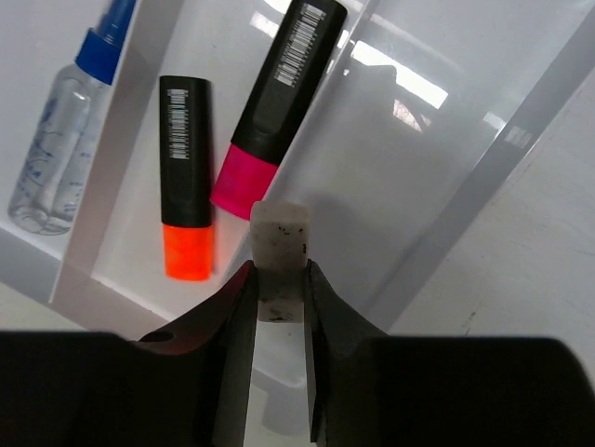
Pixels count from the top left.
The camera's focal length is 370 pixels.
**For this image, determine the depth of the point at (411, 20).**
approximately 154 millimeters

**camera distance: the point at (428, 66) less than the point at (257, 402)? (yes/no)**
yes

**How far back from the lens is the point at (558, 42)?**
approximately 148 millimeters

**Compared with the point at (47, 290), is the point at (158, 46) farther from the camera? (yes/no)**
no

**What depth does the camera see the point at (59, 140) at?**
approximately 173 millimeters

